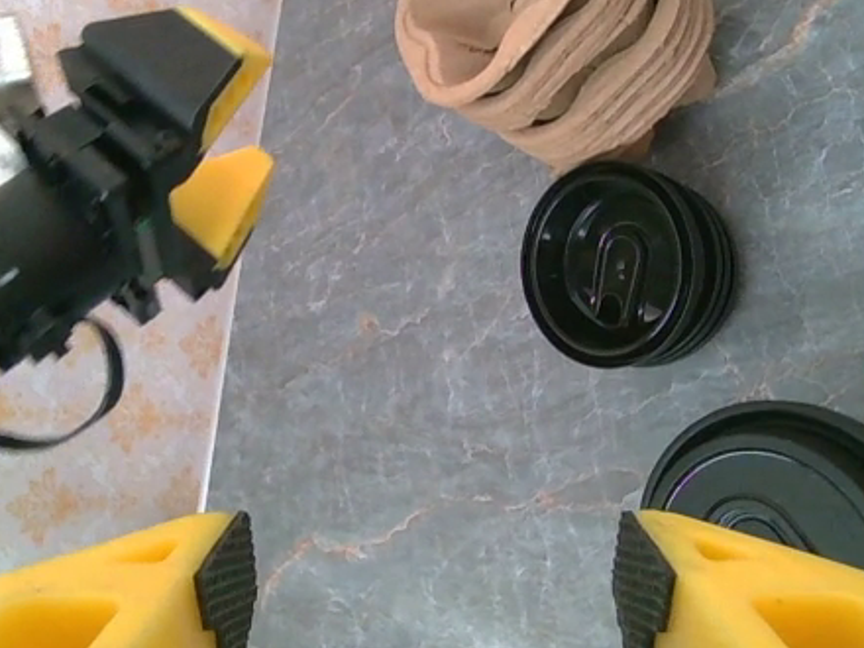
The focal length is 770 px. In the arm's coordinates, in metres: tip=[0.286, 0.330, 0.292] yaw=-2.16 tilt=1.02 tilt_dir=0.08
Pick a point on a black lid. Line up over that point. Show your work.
Black lid: at (804, 478)
Spot straight below the gripper: (855, 507)
Offset right in the picture ≈ -0.012 m
Offset up in the picture ≈ 0.007 m
Picture right, in the arm's axes = (cos(yaw), sin(yaw)) = (cos(-2.16), sin(-2.16)) = (-0.556, -0.831)
Picture up, in the arm's axes = (-sin(yaw), cos(yaw)) = (0.831, -0.556)
Move = offset right × picture right + offset up × picture up = -0.012 × (-0.556, -0.831) + 0.007 × (0.831, -0.556) = (0.012, 0.006) m
New position = tip + move = (0.286, 0.330) + (0.012, 0.006) = (0.298, 0.336) m
Length of the move = √(0.012² + 0.006²) = 0.013 m
Already lined up (within 0.02 m)? 0.013 < 0.02, so yes
